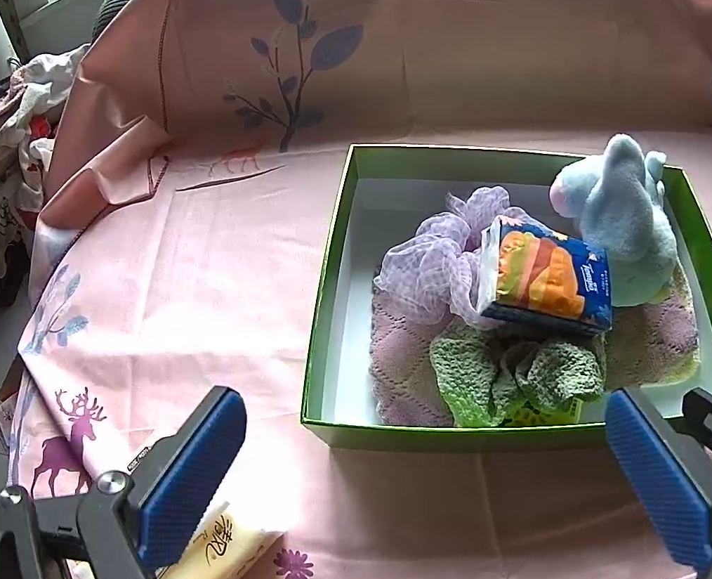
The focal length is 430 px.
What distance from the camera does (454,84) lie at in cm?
41.9

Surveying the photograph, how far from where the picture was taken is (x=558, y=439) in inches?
8.21

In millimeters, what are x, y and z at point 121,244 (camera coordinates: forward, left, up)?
(374, 231, 40)

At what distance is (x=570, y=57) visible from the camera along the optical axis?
1.257 feet

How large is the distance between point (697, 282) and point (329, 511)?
1.010ft

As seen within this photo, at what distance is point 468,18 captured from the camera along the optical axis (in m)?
0.372

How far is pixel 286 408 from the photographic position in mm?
285

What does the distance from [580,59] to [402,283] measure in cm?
35.9

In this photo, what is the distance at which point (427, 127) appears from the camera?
0.432 meters

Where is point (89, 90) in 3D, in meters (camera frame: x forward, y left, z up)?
(0.378, 0.311, 0.211)

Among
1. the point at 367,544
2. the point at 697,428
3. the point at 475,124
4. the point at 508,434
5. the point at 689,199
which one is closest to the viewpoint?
the point at 697,428

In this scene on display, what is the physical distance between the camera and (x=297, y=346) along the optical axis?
1.008ft

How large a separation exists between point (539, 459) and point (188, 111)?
1.619 ft

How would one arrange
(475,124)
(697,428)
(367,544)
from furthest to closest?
(475,124), (367,544), (697,428)

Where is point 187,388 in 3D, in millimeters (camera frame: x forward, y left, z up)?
(296, 126, -72)

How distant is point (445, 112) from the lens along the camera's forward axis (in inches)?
17.39

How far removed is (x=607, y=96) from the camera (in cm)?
40.2

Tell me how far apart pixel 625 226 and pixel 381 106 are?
0.315 metres

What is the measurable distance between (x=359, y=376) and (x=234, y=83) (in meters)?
0.349

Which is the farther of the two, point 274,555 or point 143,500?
point 274,555

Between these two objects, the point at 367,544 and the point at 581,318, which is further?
the point at 367,544

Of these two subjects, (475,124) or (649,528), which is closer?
(649,528)

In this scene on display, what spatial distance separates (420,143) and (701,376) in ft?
1.112
